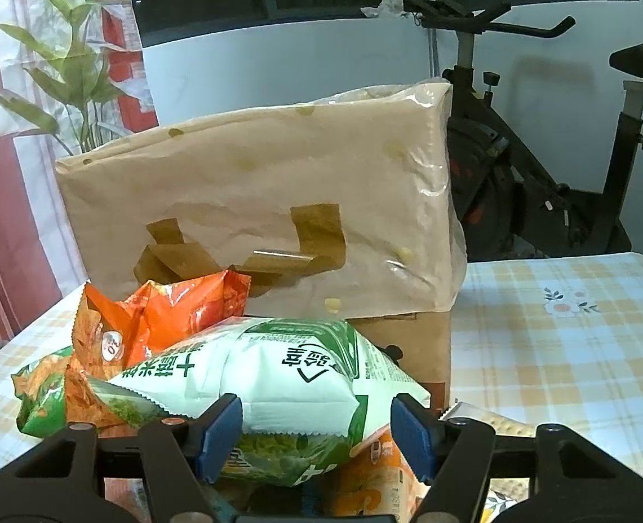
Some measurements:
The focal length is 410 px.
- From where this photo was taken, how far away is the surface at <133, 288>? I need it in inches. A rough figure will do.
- Looks like 12 in.
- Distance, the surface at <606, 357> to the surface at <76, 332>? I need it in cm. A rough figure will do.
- Around 40 cm.
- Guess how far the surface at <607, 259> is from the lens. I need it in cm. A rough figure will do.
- Somewhere near 46 cm.
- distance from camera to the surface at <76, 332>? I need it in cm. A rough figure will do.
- I'd say 22 cm.
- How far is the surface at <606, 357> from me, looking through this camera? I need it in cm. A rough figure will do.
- It's roughly 29 cm from the lens.
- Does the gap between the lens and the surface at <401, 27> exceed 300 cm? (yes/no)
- No
